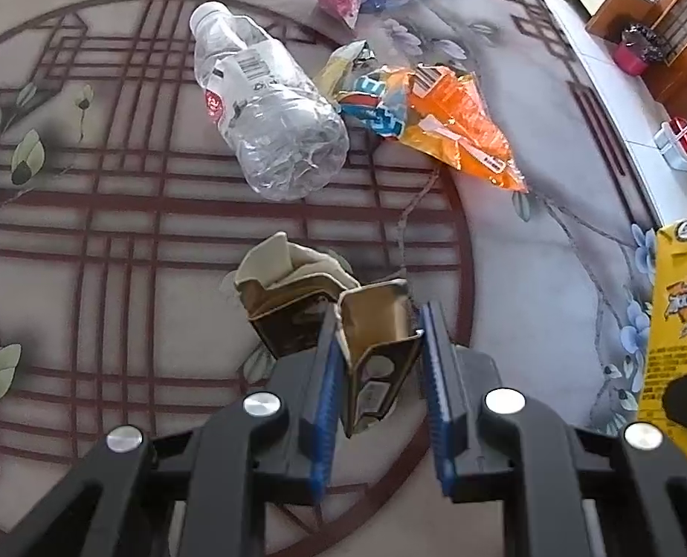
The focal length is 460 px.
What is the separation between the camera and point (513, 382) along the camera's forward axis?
266mm

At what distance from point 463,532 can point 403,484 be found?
4.7 cm

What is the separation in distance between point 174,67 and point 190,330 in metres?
0.193

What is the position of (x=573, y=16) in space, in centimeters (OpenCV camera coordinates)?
(132.9, -148.4, 208.5)

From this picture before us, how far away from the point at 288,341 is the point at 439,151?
20.0 centimetres

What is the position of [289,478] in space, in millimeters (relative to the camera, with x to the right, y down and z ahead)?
(-9, 33, 69)

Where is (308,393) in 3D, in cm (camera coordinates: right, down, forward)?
(-0.7, 2.2, 8.6)

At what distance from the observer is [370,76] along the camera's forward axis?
29.4 centimetres

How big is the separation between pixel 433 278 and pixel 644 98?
8.007 ft

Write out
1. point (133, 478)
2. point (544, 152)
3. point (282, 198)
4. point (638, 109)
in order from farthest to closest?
point (638, 109) → point (544, 152) → point (282, 198) → point (133, 478)

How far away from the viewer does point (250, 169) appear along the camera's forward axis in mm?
234

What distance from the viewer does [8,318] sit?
7.98 inches

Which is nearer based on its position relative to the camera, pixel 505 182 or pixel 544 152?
pixel 505 182

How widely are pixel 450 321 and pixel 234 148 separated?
0.162 metres

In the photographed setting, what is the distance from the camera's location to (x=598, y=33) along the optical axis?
80.65 inches

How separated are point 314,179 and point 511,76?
26.3 centimetres

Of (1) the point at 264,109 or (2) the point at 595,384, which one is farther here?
(2) the point at 595,384

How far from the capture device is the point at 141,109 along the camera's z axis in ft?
0.896

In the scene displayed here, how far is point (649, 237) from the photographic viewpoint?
354mm

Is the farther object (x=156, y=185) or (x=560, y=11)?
(x=560, y=11)

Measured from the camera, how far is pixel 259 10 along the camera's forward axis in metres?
0.339

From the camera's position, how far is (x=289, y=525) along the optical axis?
0.206m

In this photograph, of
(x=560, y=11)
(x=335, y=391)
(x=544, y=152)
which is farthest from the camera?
(x=560, y=11)
